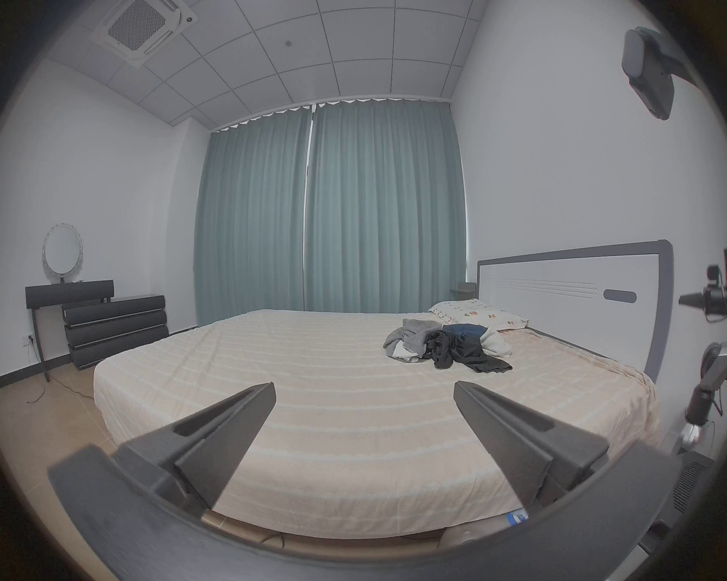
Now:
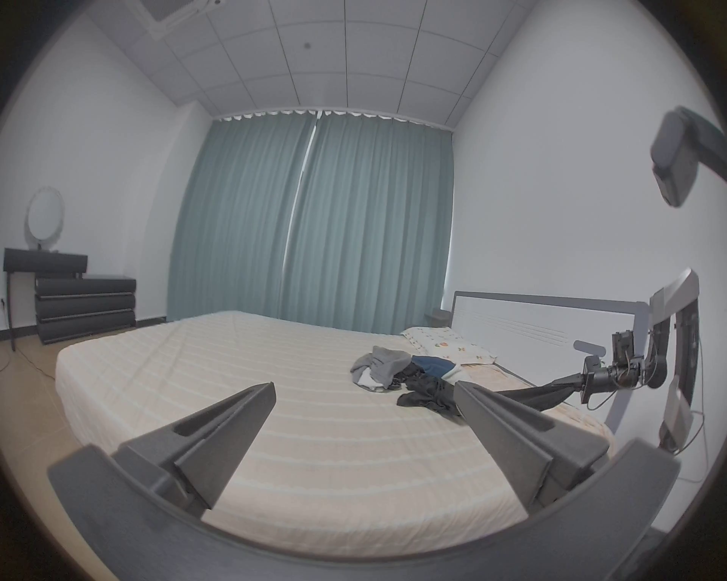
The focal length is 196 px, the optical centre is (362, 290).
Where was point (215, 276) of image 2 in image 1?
[239, 280]
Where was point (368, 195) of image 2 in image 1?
[376, 179]
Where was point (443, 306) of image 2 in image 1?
[468, 279]
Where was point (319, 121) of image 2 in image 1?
[314, 114]
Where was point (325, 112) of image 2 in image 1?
[319, 105]
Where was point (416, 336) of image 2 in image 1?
[444, 310]
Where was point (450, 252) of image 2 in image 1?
[467, 223]
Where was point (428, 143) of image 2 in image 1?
[427, 118]
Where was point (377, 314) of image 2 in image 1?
[402, 296]
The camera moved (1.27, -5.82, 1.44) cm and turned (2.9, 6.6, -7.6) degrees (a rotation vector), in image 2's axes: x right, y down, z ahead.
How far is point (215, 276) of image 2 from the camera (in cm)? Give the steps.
Same point in image 1: (239, 280)
Lens distortion: too large to triangulate
Estimated depth ≈ 190.3 cm
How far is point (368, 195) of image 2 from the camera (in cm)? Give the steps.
Same point in image 1: (376, 179)
Lens distortion: too large to triangulate
Estimated depth ≈ 195.5 cm
